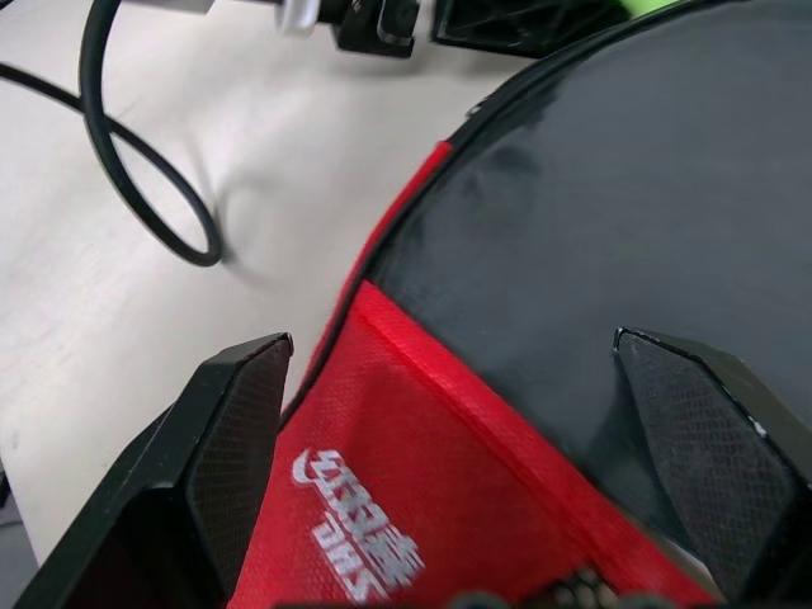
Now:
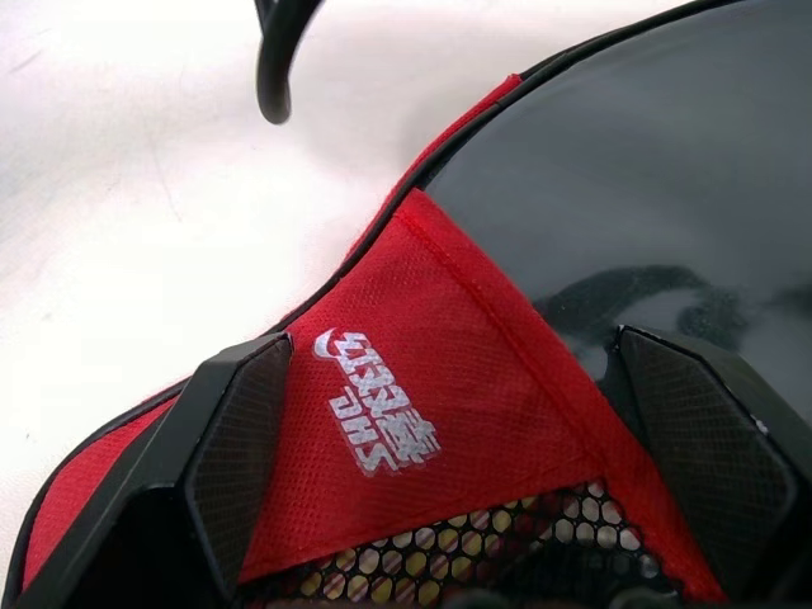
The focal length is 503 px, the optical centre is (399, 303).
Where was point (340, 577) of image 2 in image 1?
out of view
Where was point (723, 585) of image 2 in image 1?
on the gripper
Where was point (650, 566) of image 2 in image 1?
out of view
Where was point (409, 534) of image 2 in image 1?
out of view
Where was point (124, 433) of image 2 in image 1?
hidden
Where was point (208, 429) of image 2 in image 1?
on the gripper
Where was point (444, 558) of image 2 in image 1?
out of view
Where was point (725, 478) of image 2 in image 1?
on the gripper
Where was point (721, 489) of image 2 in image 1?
on the gripper
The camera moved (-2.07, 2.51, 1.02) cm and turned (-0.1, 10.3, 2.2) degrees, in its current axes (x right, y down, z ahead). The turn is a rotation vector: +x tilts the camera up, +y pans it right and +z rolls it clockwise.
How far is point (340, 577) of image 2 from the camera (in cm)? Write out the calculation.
In image 1: out of view, so can't triangulate
Depth ≈ 8.2 cm
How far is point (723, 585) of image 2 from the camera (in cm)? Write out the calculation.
In image 1: it moves with the camera, so can't triangulate
Depth ≈ 6.9 cm
